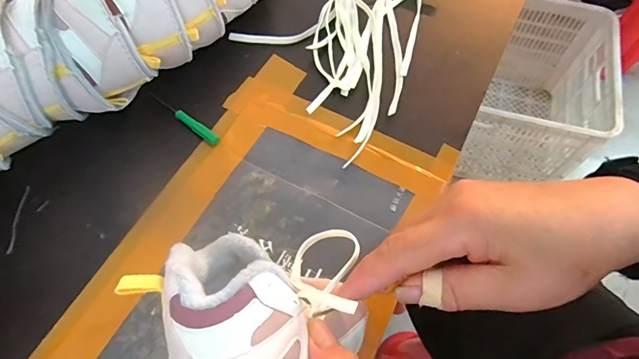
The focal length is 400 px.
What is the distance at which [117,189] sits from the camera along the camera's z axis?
1.234 feet

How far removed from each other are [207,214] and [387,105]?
181mm

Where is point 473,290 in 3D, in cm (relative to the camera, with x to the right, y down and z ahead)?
(8.0, 5.8, 20.9)

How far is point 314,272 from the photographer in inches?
11.79

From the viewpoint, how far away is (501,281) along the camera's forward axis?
0.20 meters

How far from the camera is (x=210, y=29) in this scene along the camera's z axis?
369 millimetres

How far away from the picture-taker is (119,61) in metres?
0.32

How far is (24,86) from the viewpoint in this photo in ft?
0.97

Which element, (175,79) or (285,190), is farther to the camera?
(175,79)

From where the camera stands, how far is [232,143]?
35.0 centimetres

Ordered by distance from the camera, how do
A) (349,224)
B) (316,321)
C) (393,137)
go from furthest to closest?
(393,137) > (349,224) > (316,321)

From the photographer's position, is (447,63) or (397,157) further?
(447,63)

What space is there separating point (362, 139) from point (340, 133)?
0.02 metres

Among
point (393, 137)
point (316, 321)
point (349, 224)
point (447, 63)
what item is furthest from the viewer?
point (447, 63)

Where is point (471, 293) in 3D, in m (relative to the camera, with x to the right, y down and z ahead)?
(0.079, 0.060, 0.209)

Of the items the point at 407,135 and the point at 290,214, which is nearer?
the point at 290,214

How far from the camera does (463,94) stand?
374 millimetres

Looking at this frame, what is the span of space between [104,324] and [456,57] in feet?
1.25

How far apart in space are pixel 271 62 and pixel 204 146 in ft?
0.36

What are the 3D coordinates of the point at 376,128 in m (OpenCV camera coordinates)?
(0.050, -0.045, 0.353)

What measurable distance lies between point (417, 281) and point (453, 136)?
17.3 centimetres

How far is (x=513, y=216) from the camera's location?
0.20 m

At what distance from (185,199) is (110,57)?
0.13 m
